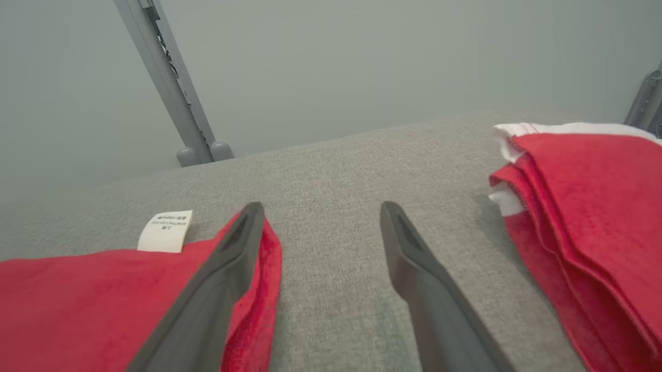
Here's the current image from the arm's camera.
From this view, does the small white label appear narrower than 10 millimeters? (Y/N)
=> N.
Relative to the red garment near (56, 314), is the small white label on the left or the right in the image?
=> right
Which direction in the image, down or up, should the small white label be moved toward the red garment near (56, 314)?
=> down
